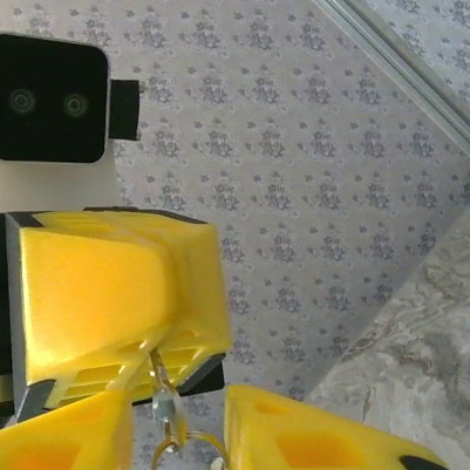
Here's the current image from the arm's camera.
side-to-side offset of the small metal key at x=159, y=367 from fingertips
Answer: Should be 0.4 cm to the left.
In the eye-in-hand camera, how far vertically is the small metal key at x=159, y=367 from the gripper's approach line?
Answer: Move 0.2 cm up.
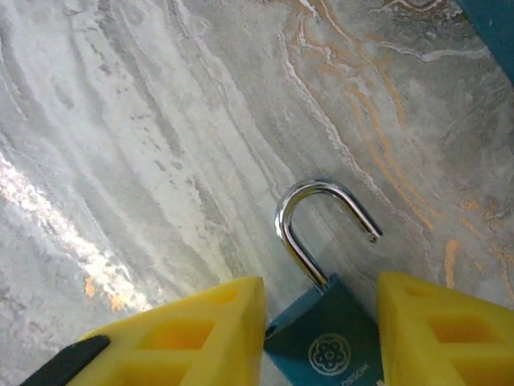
side-to-side offset of the padlock at x=330, y=347 from fingertips
Answer: Should be 0.2 cm to the right.
In the eye-in-hand camera, how far vertically is the padlock at x=330, y=347 from the gripper's approach line?
Answer: Move 1.1 cm down.
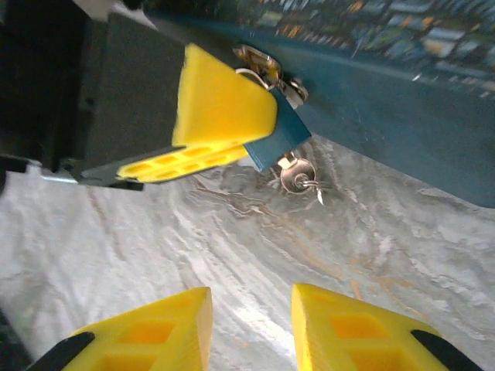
side-to-side offset of the blue padlock at x=277, y=143 from fingertips
Answer: Should be 1.0 cm to the right.
In the eye-in-hand camera, how far vertically is the blue padlock at x=277, y=143 from the gripper's approach line?
Answer: Move 3.7 cm up.
